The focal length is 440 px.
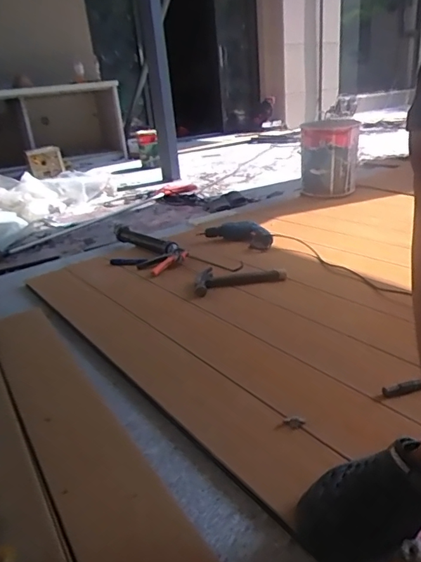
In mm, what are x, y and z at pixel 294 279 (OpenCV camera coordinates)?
(243, -5, 1275)

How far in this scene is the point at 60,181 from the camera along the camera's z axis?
2674 millimetres

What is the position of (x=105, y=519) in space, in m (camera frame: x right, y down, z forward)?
(-0.143, 0.325, 0.599)

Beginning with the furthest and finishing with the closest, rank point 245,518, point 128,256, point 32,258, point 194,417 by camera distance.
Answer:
point 32,258 → point 128,256 → point 194,417 → point 245,518

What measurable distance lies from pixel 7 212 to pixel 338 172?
1.564 metres

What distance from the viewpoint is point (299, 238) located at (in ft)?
5.165

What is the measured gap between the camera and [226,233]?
1654mm

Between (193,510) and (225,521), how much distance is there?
53 millimetres

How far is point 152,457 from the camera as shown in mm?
763

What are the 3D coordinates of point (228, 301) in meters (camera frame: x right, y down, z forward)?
(0.050, 0.057, 1.215)

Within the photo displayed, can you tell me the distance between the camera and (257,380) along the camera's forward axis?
0.907 metres

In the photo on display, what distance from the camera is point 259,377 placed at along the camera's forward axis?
3.001ft

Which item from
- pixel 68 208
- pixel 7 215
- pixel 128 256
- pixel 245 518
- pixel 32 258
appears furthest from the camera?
pixel 68 208

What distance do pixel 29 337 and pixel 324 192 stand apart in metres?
1.450

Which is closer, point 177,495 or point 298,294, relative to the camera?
point 177,495

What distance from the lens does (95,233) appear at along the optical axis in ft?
6.848

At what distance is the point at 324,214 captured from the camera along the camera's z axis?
1.793 m

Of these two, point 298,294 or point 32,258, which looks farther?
point 32,258

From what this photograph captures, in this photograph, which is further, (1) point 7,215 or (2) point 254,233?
(1) point 7,215

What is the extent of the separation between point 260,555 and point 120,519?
19.5 centimetres

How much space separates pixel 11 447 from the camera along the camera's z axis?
3.634 ft

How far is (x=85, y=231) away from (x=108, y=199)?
2.235 ft

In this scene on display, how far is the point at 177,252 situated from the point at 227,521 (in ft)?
3.164
